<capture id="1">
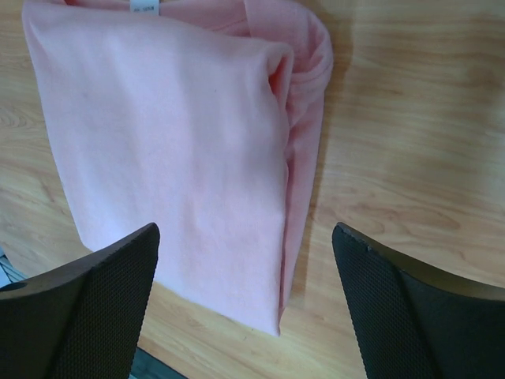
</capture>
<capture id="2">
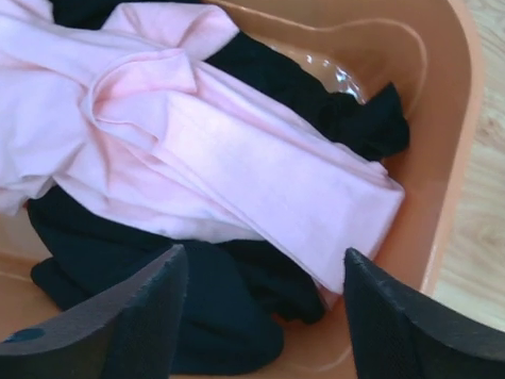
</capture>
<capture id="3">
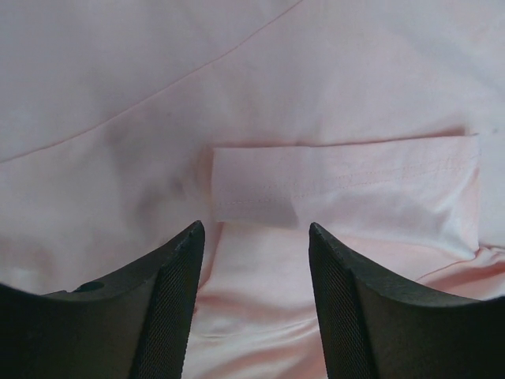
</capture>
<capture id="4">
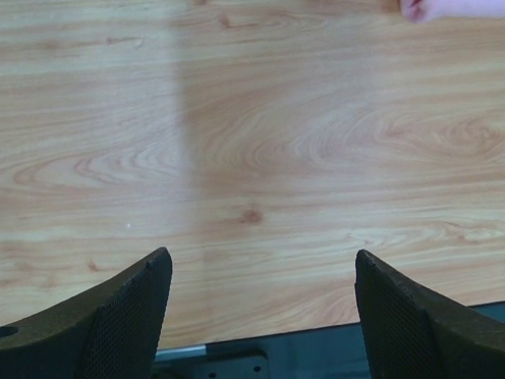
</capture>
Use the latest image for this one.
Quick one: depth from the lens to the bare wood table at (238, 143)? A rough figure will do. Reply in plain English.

Roughly 294 millimeters.

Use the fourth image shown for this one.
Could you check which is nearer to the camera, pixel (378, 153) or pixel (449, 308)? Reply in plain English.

Pixel (449, 308), by the look of it.

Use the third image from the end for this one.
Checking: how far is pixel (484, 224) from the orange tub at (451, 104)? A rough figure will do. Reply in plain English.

Somewhere around 211 millimeters.

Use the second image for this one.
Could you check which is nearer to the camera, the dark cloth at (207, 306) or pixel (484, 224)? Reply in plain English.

the dark cloth at (207, 306)

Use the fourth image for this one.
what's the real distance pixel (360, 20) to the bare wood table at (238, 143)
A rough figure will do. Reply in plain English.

120 millimeters

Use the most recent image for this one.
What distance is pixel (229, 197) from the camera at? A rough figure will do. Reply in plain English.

Its depth is about 306 millimeters.

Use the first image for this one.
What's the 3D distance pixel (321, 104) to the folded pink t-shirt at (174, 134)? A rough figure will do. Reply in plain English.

It comes to 88 millimeters.

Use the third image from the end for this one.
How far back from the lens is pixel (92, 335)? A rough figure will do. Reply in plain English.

I'd estimate 73 millimeters.

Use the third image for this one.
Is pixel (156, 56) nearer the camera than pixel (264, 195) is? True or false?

True.

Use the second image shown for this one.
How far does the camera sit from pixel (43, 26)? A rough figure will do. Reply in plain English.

I'd estimate 278 millimeters.

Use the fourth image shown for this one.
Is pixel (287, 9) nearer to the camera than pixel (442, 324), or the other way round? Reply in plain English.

Pixel (442, 324) is nearer the lens.

